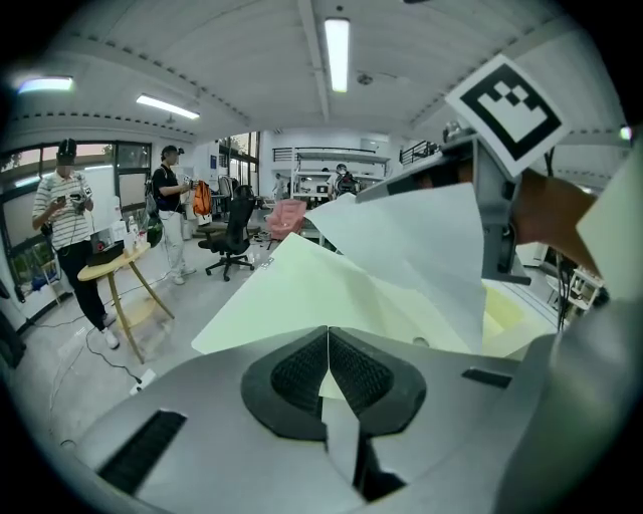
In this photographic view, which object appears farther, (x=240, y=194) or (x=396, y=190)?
(x=240, y=194)

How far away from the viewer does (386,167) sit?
290.8 centimetres

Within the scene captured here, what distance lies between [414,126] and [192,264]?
4915 millimetres

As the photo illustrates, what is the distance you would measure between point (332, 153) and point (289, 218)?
1470 millimetres

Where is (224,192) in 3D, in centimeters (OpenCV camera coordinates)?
(-348.1, -213.9, 441.9)

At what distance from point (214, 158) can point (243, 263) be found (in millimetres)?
4499

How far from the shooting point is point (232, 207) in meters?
1.41

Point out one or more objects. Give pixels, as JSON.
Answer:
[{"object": "pale yellow folder", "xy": [291, 291]}]

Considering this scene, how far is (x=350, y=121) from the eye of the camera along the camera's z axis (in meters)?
2.66

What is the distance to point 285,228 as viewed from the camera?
2.56 metres

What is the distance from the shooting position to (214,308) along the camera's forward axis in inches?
47.85

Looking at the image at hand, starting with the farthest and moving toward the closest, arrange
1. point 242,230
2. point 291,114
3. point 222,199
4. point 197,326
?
point 222,199, point 291,114, point 242,230, point 197,326

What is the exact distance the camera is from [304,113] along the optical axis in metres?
2.55

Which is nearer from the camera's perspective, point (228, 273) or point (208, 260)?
point (228, 273)

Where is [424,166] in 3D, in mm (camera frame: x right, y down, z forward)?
(73, -65, 91)

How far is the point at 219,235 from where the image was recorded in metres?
1.53

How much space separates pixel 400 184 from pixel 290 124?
160.26 inches

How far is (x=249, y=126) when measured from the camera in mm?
2721
